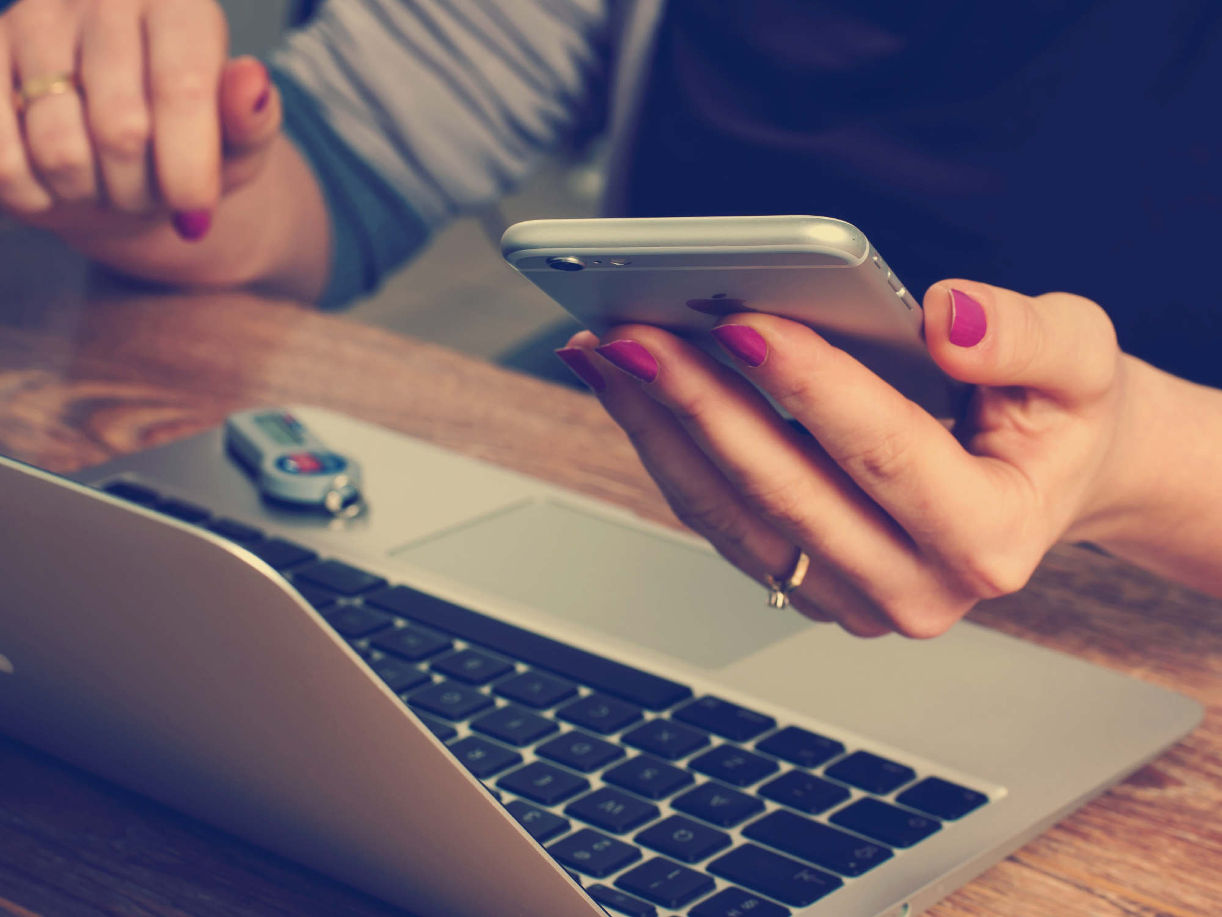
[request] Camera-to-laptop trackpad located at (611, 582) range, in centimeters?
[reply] about 49.5 cm
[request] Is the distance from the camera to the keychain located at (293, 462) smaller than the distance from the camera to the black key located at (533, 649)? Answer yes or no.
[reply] no
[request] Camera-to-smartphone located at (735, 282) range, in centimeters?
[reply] about 35.9 cm
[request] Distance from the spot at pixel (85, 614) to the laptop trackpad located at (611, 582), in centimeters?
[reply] about 17.9 cm
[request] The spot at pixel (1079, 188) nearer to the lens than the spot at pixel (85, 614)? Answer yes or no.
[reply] no
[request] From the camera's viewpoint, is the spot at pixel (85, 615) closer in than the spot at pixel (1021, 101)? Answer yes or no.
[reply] yes
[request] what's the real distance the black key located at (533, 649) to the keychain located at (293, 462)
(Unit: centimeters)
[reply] about 11.1 cm
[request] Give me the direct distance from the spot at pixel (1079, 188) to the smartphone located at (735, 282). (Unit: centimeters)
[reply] about 35.8 cm
